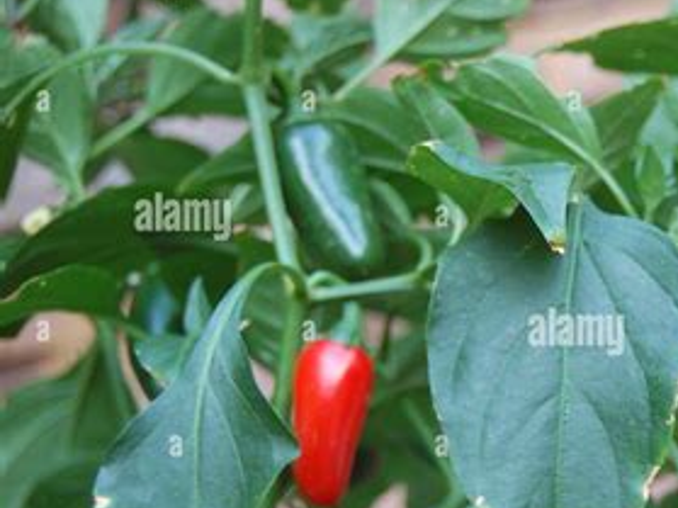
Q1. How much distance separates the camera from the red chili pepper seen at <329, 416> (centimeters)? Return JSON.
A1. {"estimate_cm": 66.6}

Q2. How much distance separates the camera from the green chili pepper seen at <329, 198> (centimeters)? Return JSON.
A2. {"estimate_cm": 70.8}

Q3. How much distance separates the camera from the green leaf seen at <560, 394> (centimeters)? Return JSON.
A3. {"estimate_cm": 60.8}

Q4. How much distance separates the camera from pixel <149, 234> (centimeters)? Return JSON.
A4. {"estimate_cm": 75.1}

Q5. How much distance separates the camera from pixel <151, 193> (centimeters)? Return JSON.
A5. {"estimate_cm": 73.5}

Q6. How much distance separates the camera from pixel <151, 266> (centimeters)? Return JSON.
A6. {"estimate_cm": 76.7}

